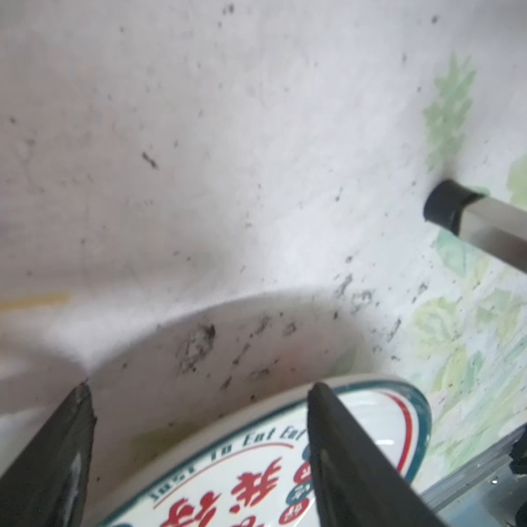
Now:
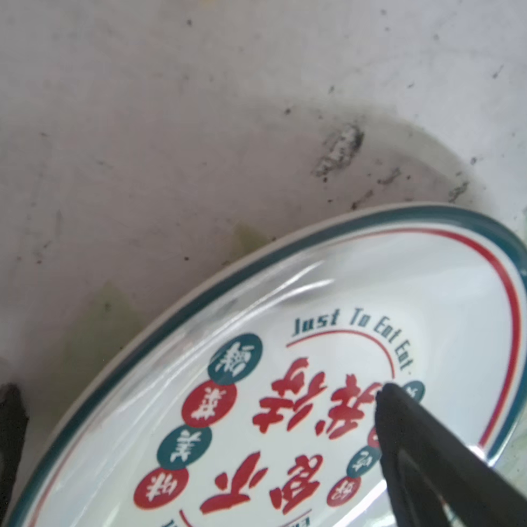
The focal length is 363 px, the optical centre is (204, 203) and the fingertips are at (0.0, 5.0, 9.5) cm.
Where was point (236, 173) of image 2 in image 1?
[106, 419]
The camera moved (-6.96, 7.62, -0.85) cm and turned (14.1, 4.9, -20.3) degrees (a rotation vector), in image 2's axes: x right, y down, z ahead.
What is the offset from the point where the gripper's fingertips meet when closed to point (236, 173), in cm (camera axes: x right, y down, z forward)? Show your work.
Match in image 1: (106, 419)
Lens distortion: small
Corrected for the turn = (106, 419) rotated by (-14.1, -4.9, 20.3) degrees = (-56, 504)
Disparity in y = 504 - 173 = 331 px
Pixels from centre = 504 - 203 = 301 px
Depth = (focal length * move down - pixels from centre * move ahead) / disparity = (363 * 7.62 - 301 * (-0.85)) / 331 = (2766.06 - (-255.85)) / 331 = 3021.91 / 331 = 9.1 cm
Right of the camera = (x - centre x) * depth / focal length = (236 - 204) * 9.1 / 363 = 0.8 cm
Down from the camera = (y - centre y) * depth / focal length = (173 - 203) * 9.1 / 363 = -0.8 cm
From the fingertips = (right, down, depth) - fingertips = (0.8, -0.8, 9.1) - (0.0, 5.0, 9.5) = (0.8, -5.8, -0.4) cm
Between the fingers? no
